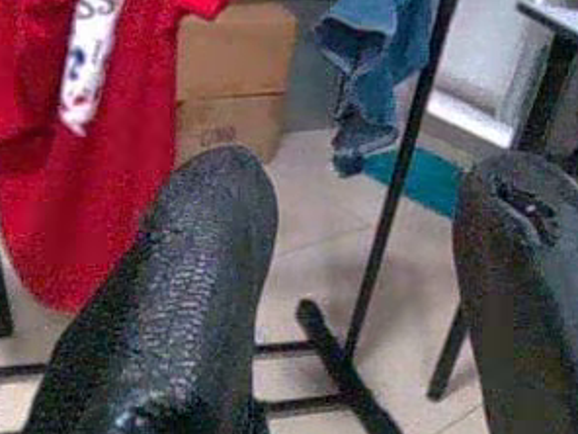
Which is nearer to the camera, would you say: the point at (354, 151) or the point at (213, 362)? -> the point at (213, 362)
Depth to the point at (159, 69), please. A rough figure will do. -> ~886 mm
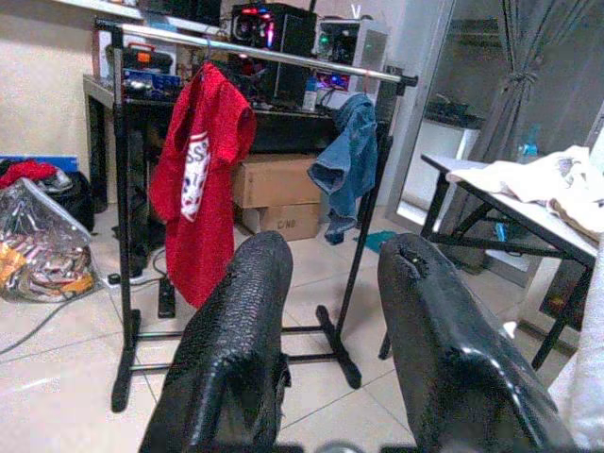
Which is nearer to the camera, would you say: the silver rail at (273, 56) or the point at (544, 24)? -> the silver rail at (273, 56)
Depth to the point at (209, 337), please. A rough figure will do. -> ~61 mm
